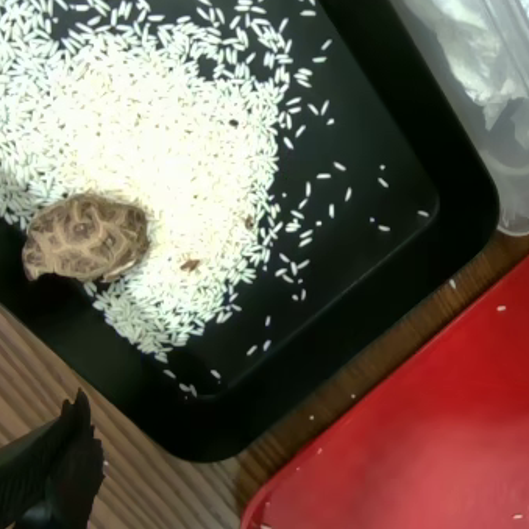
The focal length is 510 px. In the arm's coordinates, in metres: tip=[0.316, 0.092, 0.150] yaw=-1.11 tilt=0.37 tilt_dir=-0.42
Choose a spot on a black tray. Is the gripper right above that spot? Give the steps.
Black tray: pixel (376, 269)
Where the gripper would land: (244, 259)
Gap right in the image ≈ 0.068 m
Gap up in the image ≈ -0.009 m
Image right, in the arm's axes = (cos(yaw), sin(yaw)) = (cos(-1.11), sin(-1.11)) = (0.445, -0.896)
Image up, in the arm's axes = (-sin(yaw), cos(yaw)) = (0.896, 0.445)
Move = gap right * image right + gap up * image up = 0.068 * (0.445, -0.896) + (-0.009) * (0.896, 0.445) = (0.022, -0.065) m
New position = tip + move = (0.316, 0.092) + (0.022, -0.065) = (0.338, 0.027) m
Distance to move = sqrt(0.022^2 + (-0.065)^2) = 0.069 m
Lined up (within 0.02 m)? 0.069 >= 0.02, so no
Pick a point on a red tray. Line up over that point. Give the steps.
Red tray: pixel (445, 462)
Where the gripper would land: (244, 259)
Gap right in the image ≈ 0.119 m
Gap up in the image ≈ -0.135 m
Image right, in the arm's axes = (cos(yaw), sin(yaw)) = (cos(-1.11), sin(-1.11)) = (0.445, -0.896)
Image up, in the arm's axes = (-sin(yaw), cos(yaw)) = (0.896, 0.445)
Move = gap right * image right + gap up * image up = 0.119 * (0.445, -0.896) + (-0.135) * (0.896, 0.445) = (-0.068, -0.167) m
New position = tip + move = (0.316, 0.092) + (-0.068, -0.167) = (0.248, -0.075) m
Distance to move = sqrt((-0.068)^2 + (-0.167)^2) = 0.180 m
Lined up before the move (within 0.02 m)? 0.180 >= 0.02, so no
